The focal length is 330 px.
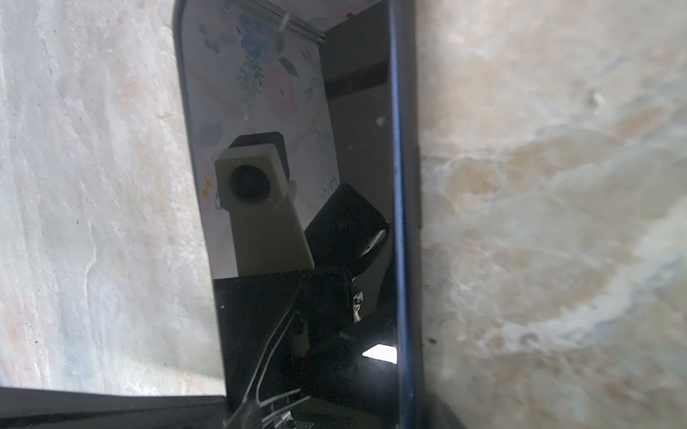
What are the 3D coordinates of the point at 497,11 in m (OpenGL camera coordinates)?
(0.031, 0.038, -0.069)

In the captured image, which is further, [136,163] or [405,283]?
[136,163]

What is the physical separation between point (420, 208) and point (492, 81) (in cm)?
3.1

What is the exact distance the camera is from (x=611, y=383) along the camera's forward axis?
0.228 ft

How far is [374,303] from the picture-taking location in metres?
0.091

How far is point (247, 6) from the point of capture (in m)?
0.097

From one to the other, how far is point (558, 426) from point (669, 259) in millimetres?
44

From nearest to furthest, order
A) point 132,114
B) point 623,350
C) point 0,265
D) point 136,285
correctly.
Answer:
point 623,350 → point 132,114 → point 136,285 → point 0,265

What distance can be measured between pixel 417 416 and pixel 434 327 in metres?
0.024

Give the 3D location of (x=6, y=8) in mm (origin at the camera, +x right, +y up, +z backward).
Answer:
(-182, 105, -184)

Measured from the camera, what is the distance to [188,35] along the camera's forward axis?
0.349 ft

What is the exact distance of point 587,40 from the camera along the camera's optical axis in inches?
2.45

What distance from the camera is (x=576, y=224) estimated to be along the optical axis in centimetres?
6.8

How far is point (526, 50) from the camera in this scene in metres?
0.067

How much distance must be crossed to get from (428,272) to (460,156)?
0.095ft

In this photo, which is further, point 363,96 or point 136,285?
point 136,285

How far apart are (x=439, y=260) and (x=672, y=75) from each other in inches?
2.10

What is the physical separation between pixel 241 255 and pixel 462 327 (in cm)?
7.0

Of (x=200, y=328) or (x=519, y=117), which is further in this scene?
(x=200, y=328)

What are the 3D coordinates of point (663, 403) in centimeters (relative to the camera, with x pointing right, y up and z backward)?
(6.5, -3.6, -6.5)

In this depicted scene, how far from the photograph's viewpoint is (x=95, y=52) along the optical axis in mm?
147

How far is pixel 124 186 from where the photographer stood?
0.158m

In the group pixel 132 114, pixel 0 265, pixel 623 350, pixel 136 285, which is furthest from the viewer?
pixel 0 265
